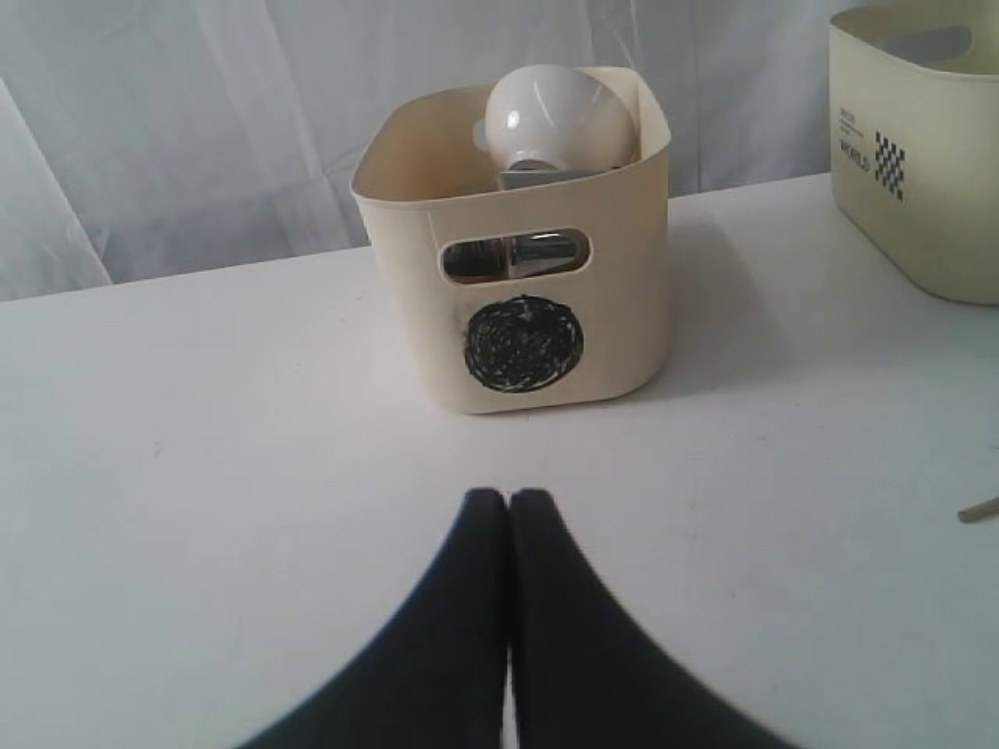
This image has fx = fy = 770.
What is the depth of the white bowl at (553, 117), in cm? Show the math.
Real size: about 10.2 cm
Edge pixels: (486, 117), (631, 119)
Size in the image = sqrt((631 - 486)^2 + (119 - 117)^2) = 145 px
Distance = focal length * real size / size in the image = 770 * 10.2 / 145 = 54.2 cm
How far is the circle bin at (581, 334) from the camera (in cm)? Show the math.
Real size: about 15.5 cm
Edge pixels: (379, 267), (665, 223)
Size in the image = sqrt((665 - 379)^2 + (267 - 223)^2) = 289 px
Distance = focal length * real size / size in the image = 770 * 15.5 / 289 = 41.3 cm
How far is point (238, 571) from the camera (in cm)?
38.1
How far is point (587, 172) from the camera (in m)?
0.462
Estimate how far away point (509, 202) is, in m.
0.371
